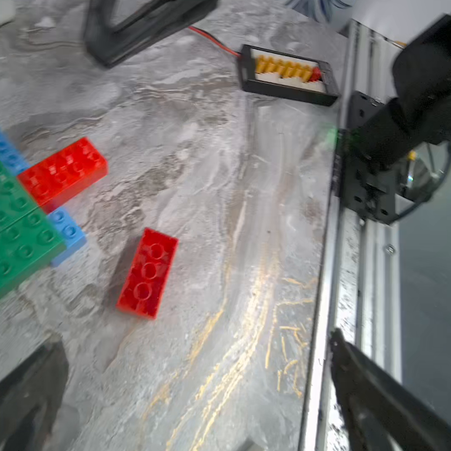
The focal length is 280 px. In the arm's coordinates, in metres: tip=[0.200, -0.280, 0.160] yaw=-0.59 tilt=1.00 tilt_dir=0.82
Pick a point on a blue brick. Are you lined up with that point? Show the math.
Blue brick: pixel (73, 236)
Where the gripper would land, going straight down: (152, 364)
Error right in the image ≈ -0.071 m
Error up in the image ≈ 0.085 m
Image right, in the arm's axes = (cos(yaw), sin(yaw)) = (cos(-0.59), sin(-0.59)) = (0.831, -0.556)
Image up, in the arm's axes = (-sin(yaw), cos(yaw)) = (0.556, 0.831)
Move = error right × image right + error up × image up = -0.071 × (0.831, -0.556) + 0.085 × (0.556, 0.831) = (-0.012, 0.110) m
New position = tip + move = (0.200, -0.280) + (-0.012, 0.110) = (0.188, -0.170) m
Length of the move = √((-0.012)² + 0.110²) = 0.111 m
Lined up (within 0.02 m)? 0.111 ≥ 0.02, so no
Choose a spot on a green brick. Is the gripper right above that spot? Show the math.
Green brick: pixel (3, 262)
Where the gripper would land, going straight down: (152, 364)
Error right in the image ≈ -0.108 m
Error up in the image ≈ 0.057 m
Image right, in the arm's axes = (cos(yaw), sin(yaw)) = (cos(-0.59), sin(-0.59)) = (0.831, -0.556)
Image up, in the arm's axes = (-sin(yaw), cos(yaw)) = (0.556, 0.831)
Move = error right × image right + error up × image up = -0.108 × (0.831, -0.556) + 0.057 × (0.556, 0.831) = (-0.058, 0.107) m
New position = tip + move = (0.200, -0.280) + (-0.058, 0.107) = (0.142, -0.173) m
Length of the move = √((-0.058)² + 0.107²) = 0.122 m
Lined up (within 0.02 m)? 0.122 ≥ 0.02, so no
